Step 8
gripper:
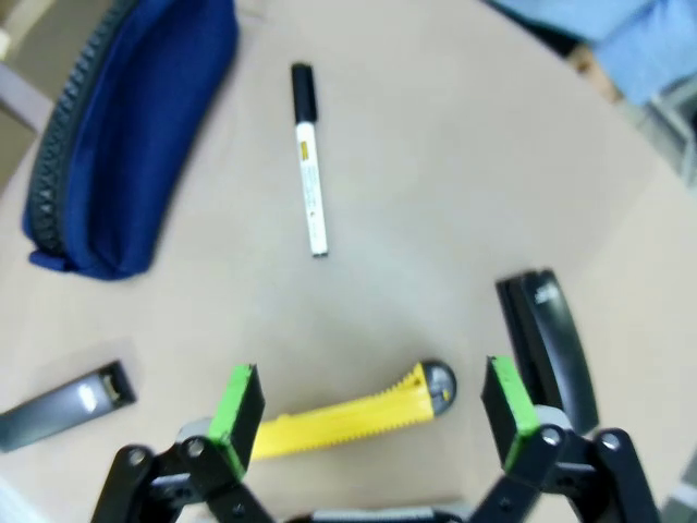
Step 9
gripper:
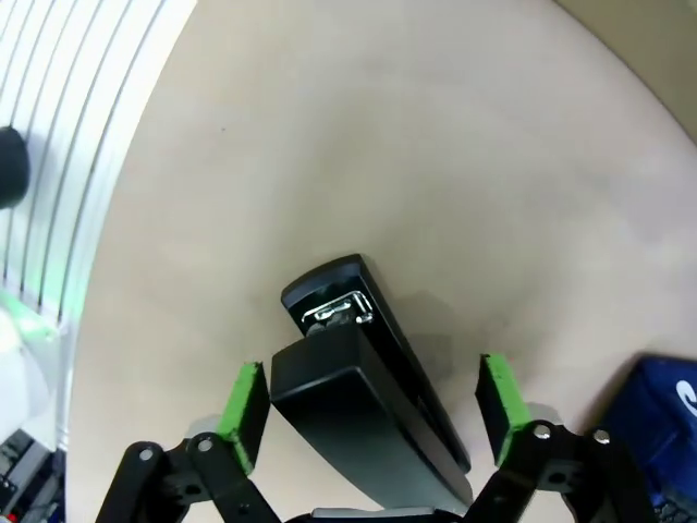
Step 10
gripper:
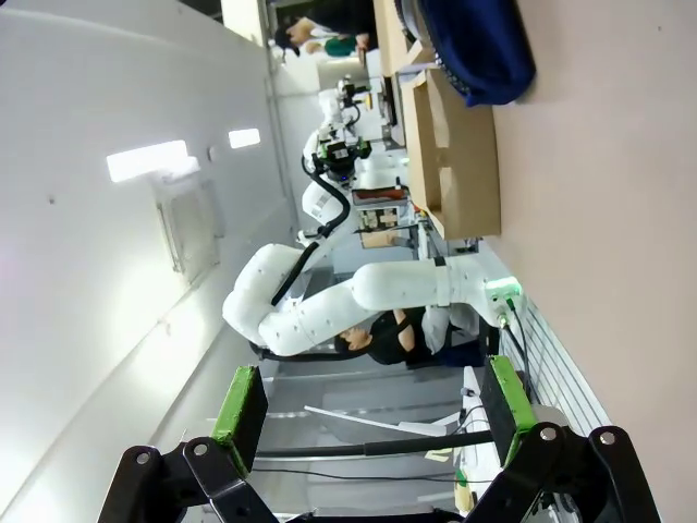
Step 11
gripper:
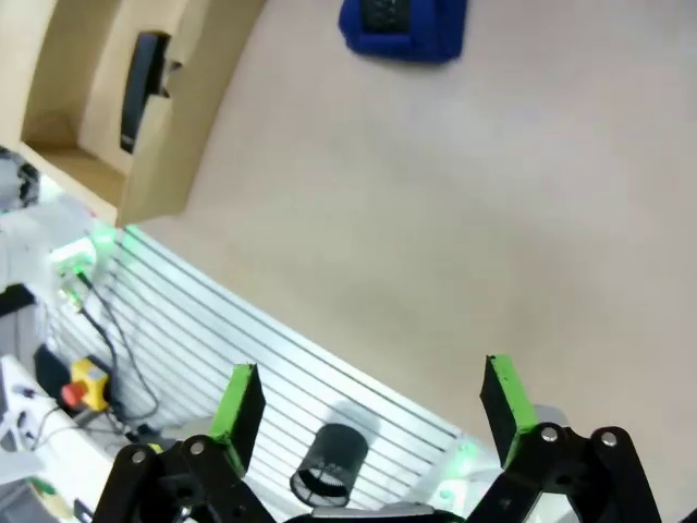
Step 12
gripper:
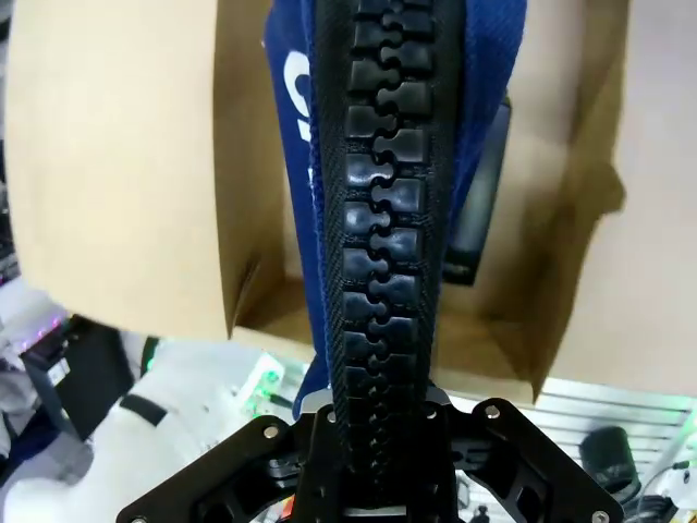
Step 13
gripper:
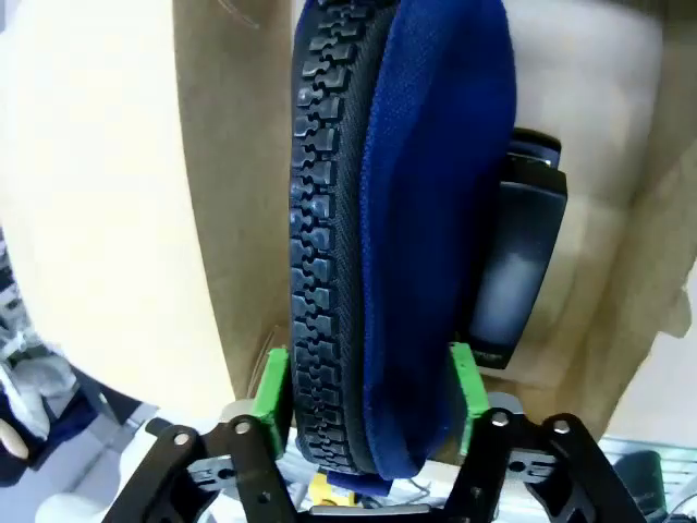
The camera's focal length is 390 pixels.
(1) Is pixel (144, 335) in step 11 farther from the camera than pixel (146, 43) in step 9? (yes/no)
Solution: yes
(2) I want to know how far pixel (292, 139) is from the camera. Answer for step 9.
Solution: 0.124 meters
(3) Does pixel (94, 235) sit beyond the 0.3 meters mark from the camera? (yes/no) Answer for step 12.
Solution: no
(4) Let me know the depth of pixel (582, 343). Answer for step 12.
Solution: 0.262 meters
